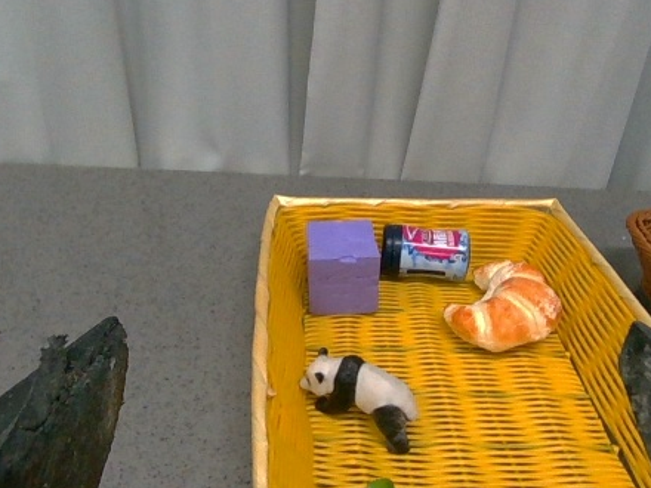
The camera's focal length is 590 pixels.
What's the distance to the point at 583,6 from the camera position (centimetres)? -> That's 62.4cm.
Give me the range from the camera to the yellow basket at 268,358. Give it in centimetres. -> The yellow basket at 268,358 sits about 38.5cm away.
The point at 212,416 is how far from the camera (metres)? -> The camera is 0.423m from the point at 212,416.
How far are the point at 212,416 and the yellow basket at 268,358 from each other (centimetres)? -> Estimated: 7.6cm.
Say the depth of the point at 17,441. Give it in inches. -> It's about 2.7in away.
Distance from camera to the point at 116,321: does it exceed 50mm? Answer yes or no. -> yes
